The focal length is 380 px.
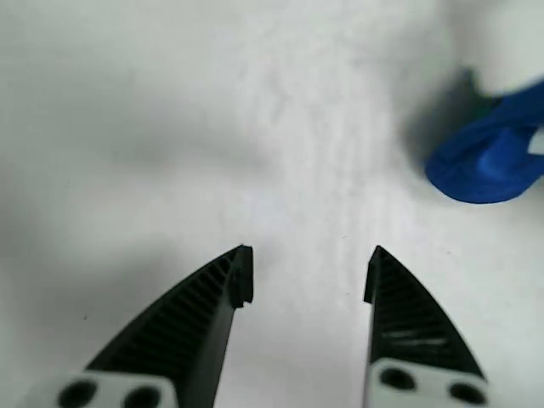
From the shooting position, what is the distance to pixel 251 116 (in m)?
0.153

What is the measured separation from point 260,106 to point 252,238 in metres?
0.060

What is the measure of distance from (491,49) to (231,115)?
10.0 cm

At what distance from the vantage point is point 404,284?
0.352ft

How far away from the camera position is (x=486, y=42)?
0.141 m

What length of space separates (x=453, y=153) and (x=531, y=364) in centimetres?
13.9

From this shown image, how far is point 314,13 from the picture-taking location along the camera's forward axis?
0.138 meters

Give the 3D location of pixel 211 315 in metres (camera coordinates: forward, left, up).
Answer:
(0.099, 0.016, -0.029)

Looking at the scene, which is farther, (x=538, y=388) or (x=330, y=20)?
(x=538, y=388)

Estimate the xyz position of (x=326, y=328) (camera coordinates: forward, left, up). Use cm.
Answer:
(19.6, -2.8, -6.4)

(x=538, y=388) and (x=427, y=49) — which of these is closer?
(x=427, y=49)

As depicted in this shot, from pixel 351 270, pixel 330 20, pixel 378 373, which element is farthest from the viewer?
pixel 351 270

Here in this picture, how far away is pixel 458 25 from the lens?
0.454ft

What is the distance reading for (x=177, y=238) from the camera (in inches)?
6.95

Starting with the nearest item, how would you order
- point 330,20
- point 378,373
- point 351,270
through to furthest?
point 378,373
point 330,20
point 351,270

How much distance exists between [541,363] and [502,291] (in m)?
0.057

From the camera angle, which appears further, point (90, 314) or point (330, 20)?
point (90, 314)

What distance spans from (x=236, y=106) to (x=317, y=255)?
77mm

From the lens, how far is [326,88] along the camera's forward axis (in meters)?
0.148

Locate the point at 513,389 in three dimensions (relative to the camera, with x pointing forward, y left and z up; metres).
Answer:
(0.210, -0.133, -0.102)

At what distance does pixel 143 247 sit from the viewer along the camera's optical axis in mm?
179

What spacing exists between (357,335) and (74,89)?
0.561 feet

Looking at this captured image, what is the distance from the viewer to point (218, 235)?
0.176 metres
